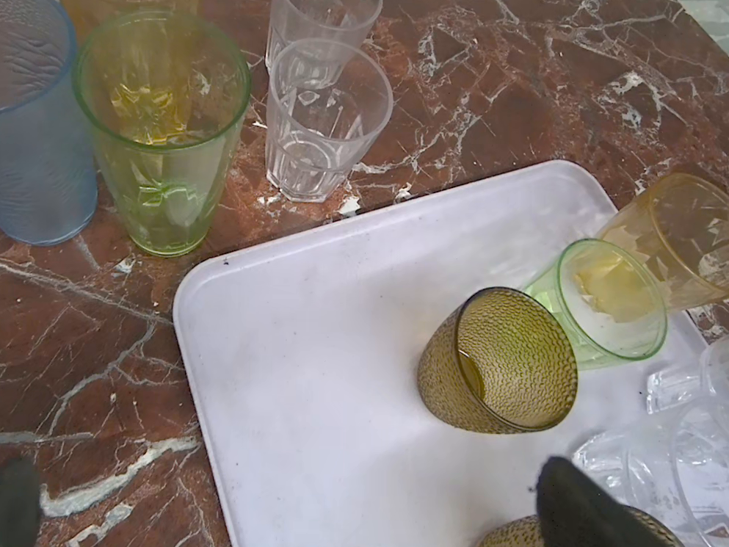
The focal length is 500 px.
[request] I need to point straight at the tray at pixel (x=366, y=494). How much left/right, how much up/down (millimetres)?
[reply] Right 45 millimeters, then down 192 millimeters
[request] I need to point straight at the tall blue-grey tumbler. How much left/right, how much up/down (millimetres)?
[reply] Left 149 millimeters, then up 51 millimeters
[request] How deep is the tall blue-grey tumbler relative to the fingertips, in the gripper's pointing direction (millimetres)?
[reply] 213 millimeters
